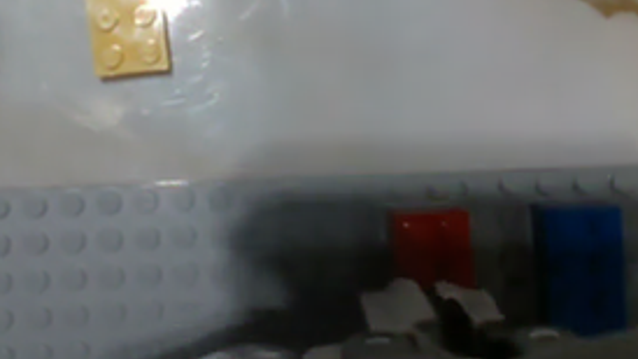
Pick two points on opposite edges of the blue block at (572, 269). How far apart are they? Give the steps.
True size ≈ 1.7 cm
Opposite edges: (538, 271), (624, 267)
Size in the image = √((624 - 538)² + (271 - 267)²) = 86 px
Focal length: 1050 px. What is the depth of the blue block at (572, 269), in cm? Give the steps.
Distance from the camera = focal length · true size / size in the image = 1050 · 1.7 / 86 = 20.8 cm
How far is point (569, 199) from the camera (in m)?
0.23
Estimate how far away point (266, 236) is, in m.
0.23
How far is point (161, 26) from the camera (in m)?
0.22
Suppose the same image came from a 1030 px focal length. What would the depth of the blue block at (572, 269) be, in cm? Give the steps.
Distance from the camera = focal length · true size / size in the image = 1030 · 1.7 / 86 = 20.4 cm
